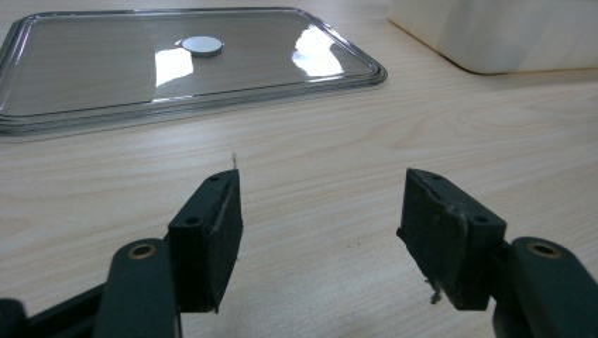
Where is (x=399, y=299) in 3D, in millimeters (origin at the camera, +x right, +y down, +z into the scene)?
(42, 55, 128)

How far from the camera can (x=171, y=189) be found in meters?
0.157

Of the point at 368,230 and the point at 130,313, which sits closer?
the point at 130,313

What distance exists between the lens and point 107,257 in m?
0.127

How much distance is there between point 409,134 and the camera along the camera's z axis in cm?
22.0

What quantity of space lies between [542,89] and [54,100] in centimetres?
42.3

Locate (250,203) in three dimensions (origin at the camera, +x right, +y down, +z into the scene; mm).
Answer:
(-25, 18, 156)

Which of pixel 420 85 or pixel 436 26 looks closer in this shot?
pixel 420 85

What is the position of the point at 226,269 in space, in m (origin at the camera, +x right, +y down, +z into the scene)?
(-0.019, 0.027, 0.081)

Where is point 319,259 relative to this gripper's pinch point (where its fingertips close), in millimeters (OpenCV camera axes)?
(0, 33, 24)

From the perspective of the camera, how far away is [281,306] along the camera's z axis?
12.0 cm

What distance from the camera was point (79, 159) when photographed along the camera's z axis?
16.3cm

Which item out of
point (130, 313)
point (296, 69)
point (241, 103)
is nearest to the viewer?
point (130, 313)

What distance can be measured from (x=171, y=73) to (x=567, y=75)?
421 mm

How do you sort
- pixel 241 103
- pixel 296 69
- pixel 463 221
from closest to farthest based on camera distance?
pixel 463 221 < pixel 241 103 < pixel 296 69

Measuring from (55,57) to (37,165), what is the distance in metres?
0.129

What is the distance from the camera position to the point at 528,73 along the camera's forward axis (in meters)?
0.333

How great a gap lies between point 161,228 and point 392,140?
155 mm

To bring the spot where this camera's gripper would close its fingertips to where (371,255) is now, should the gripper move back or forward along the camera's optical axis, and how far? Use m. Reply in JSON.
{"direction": "forward", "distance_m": 0.029}

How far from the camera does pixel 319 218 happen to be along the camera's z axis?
6.08 inches

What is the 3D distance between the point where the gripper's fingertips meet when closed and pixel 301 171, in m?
0.066

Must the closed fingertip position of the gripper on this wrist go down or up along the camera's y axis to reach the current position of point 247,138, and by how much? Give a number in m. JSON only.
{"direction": "up", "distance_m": 0.027}

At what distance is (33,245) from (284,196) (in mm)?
110

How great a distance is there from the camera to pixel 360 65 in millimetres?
292

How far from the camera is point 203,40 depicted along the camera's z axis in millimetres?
288

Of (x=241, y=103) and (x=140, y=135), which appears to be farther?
(x=241, y=103)

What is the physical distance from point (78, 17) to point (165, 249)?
341 mm
